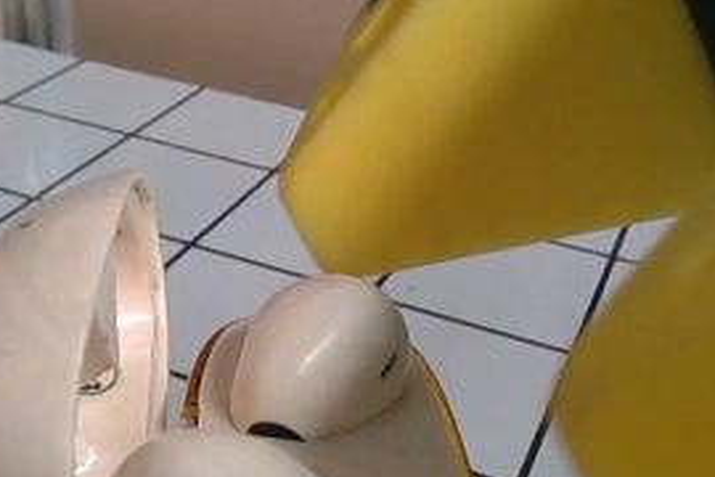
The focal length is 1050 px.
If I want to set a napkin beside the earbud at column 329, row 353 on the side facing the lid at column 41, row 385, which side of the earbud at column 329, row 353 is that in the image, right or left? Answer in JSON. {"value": "left"}
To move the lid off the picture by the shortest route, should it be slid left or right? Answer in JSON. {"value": "left"}
